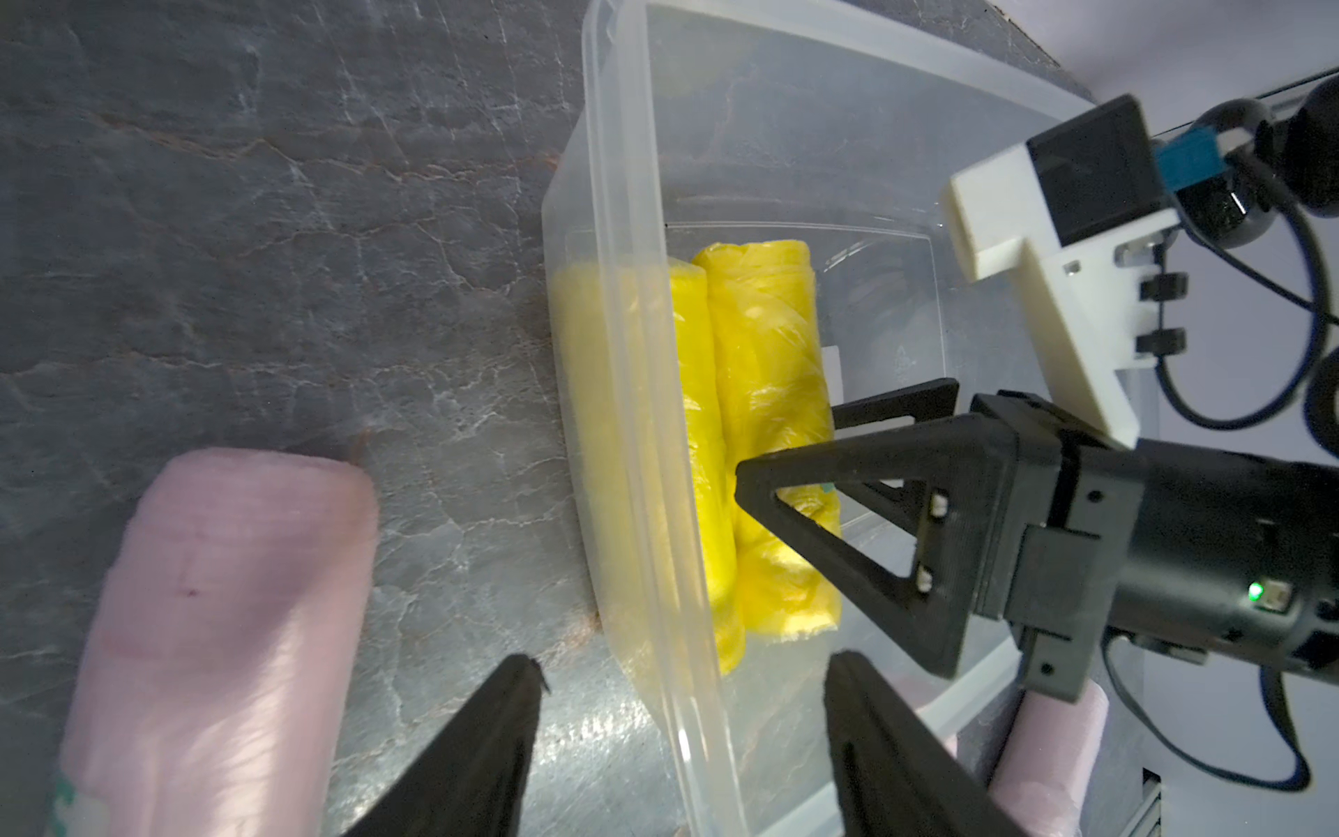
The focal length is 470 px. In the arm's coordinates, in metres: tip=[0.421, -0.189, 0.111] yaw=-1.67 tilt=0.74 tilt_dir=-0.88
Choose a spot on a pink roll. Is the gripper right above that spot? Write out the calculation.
Pink roll: pixel (1039, 786)
Where the gripper would land: (667, 673)
Error right in the image ≈ 0.338 m
Error up in the image ≈ -0.185 m
Image right, in the arm's axes = (cos(yaw), sin(yaw)) = (cos(-1.67), sin(-1.67)) = (-0.099, -0.995)
Image up, in the arm's axes = (-sin(yaw), cos(yaw)) = (0.995, -0.099)
Move = error right · image right + error up · image up = 0.338 · (-0.099, -0.995) + (-0.185) · (0.995, -0.099) = (-0.218, -0.318) m
New position = tip + move = (0.421, -0.189) + (-0.218, -0.318) = (0.203, -0.507) m
Length of the move = √((-0.218)² + (-0.318)²) = 0.386 m
Lined up (within 0.02 m)? 0.386 ≥ 0.02, so no
